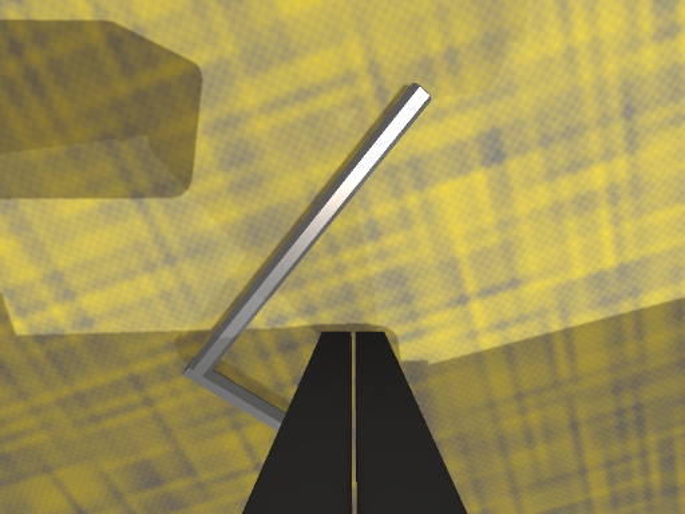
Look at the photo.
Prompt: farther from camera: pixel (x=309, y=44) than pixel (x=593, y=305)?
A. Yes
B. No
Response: B

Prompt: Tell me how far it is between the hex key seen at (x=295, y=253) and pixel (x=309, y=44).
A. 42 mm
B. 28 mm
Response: A

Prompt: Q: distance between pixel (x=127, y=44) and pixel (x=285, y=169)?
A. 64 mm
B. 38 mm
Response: B

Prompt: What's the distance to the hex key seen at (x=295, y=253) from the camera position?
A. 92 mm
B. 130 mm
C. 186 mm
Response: A

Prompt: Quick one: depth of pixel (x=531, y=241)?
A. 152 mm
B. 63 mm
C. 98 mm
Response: C

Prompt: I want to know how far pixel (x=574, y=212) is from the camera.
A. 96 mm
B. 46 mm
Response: A

